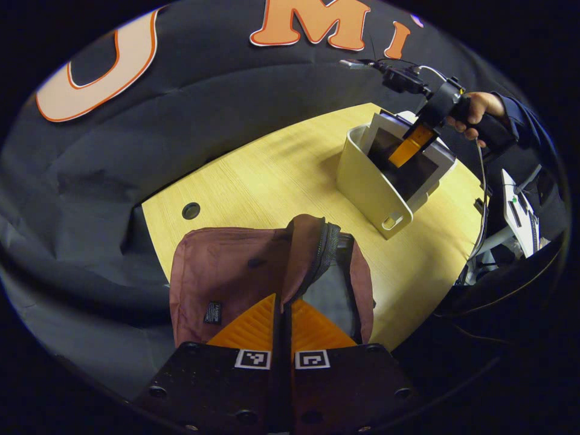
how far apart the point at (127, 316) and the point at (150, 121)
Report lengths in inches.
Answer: Going straight from the point at (127, 316) to the point at (150, 121) covers 22.7 inches.
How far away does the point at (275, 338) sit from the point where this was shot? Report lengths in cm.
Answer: Measured from the camera, the point at (275, 338) is 8.1 centimeters away.
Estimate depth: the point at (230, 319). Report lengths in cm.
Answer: Along the camera's viewing axis, the point at (230, 319) is 30.5 centimeters out.
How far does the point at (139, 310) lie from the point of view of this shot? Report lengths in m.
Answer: From the lens, the point at (139, 310) is about 0.375 meters away.
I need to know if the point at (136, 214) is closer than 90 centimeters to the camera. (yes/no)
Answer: Yes
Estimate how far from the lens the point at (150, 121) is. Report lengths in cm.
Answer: From where the picture was taken, the point at (150, 121) is about 28.3 centimeters away.
